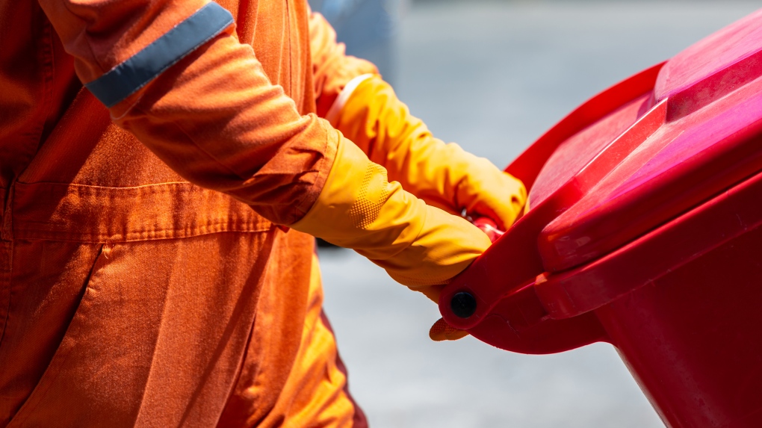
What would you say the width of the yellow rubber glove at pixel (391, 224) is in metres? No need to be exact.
0.1m
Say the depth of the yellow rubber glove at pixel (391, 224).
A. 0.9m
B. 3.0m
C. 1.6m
C. 1.6m
